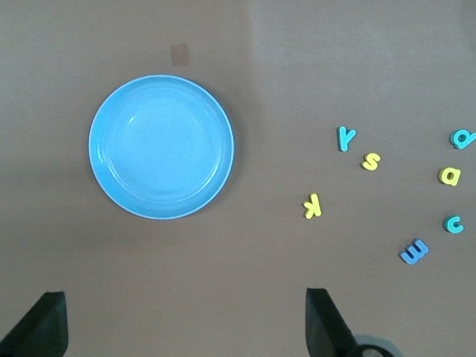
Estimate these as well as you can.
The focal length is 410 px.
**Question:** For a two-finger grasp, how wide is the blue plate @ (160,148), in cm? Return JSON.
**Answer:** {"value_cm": 19.9}

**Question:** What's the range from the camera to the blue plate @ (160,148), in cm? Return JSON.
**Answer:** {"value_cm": 57.0}

